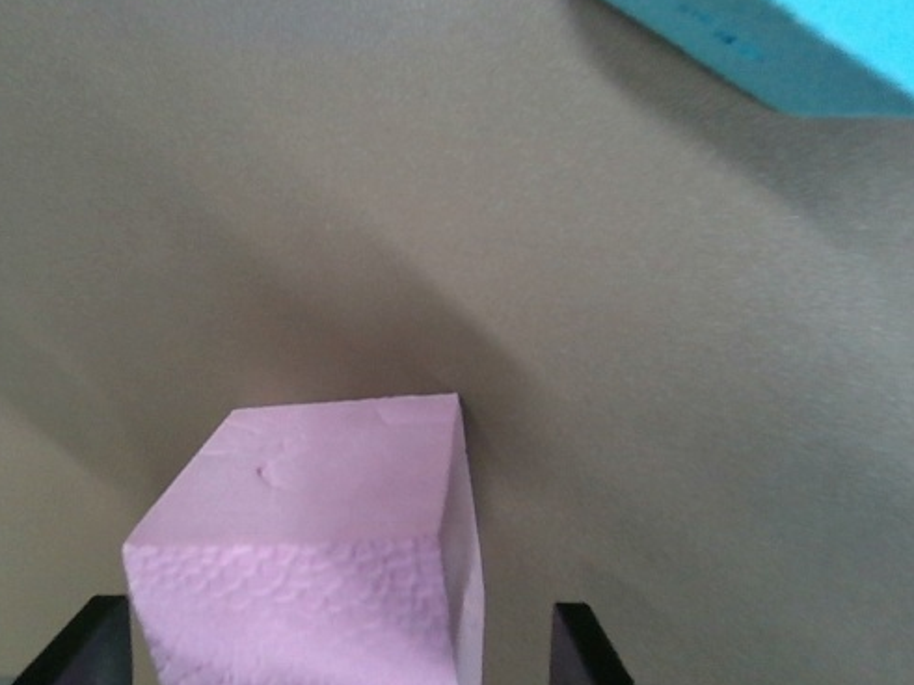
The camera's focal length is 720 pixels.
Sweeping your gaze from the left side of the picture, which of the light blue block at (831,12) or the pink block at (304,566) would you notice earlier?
the pink block
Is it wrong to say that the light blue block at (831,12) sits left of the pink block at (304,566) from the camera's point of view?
yes
